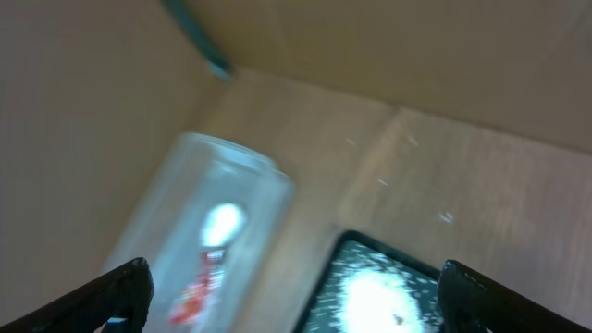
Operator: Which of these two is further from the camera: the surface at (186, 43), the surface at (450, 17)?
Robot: the surface at (186, 43)
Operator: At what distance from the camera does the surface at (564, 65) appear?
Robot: 35.0cm
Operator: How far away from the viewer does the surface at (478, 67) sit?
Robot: 40.6cm
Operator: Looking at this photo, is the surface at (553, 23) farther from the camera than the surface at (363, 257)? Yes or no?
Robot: no
